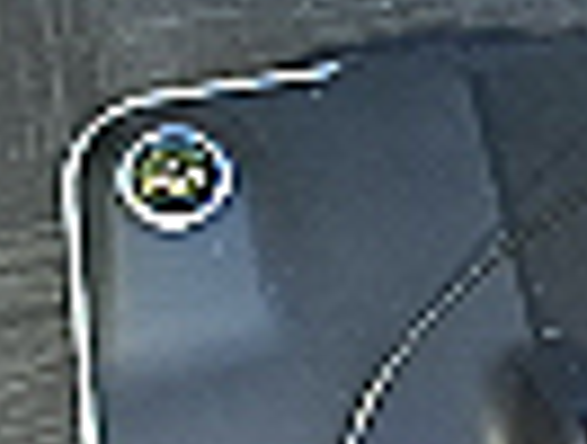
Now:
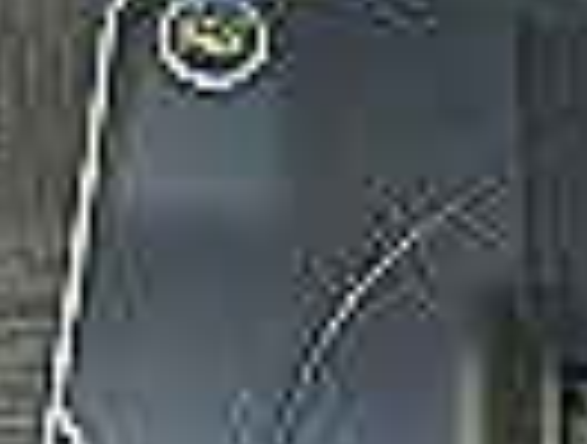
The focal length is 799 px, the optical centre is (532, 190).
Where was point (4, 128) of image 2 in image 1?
out of view
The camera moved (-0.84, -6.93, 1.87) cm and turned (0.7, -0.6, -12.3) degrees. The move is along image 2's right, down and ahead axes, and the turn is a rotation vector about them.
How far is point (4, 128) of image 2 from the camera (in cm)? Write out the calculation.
Match in image 1: out of view, so can't triangulate
Estimated depth ≈ 61.2 cm
